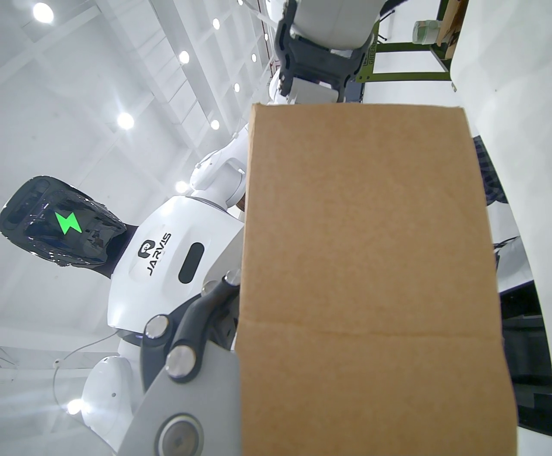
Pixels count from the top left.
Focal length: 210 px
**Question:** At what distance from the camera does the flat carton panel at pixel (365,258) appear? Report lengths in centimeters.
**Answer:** Depth: 5.7cm.

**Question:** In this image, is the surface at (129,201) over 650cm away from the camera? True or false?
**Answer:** false

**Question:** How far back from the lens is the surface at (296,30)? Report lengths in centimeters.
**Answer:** 9.2cm from the camera.

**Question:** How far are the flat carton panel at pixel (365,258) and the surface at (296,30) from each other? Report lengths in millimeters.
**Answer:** About 107mm, straight-line.

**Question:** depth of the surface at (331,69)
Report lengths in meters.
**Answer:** Around 0.102m.

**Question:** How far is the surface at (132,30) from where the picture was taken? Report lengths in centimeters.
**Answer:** About 331.5cm.

